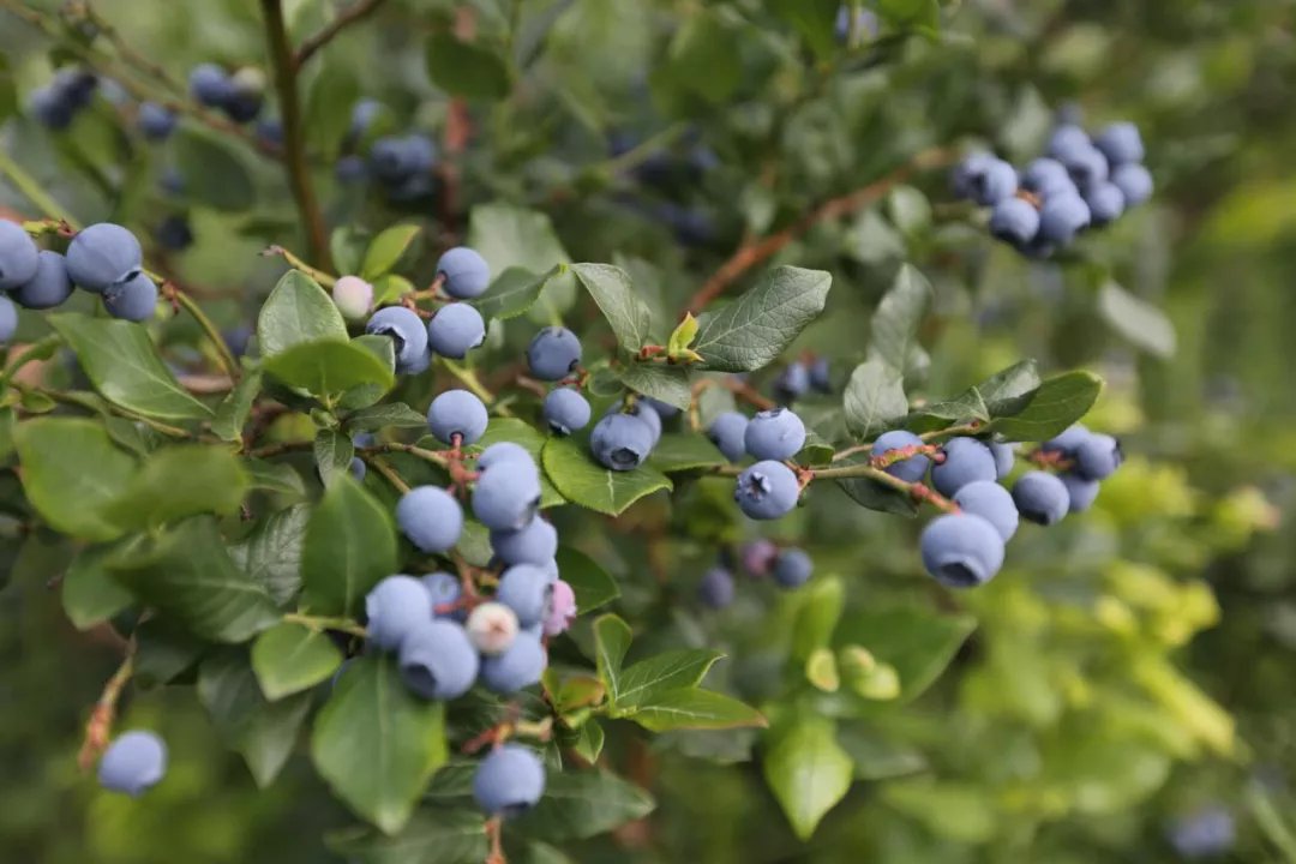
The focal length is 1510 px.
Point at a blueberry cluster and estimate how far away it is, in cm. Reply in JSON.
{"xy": [989, 501], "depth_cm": 27.6}
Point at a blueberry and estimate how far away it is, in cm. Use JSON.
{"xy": [961, 550], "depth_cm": 26.9}
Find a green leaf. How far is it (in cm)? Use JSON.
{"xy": [378, 743], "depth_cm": 24.4}
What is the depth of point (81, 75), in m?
0.39
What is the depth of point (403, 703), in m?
0.25
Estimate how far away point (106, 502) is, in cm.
25.1
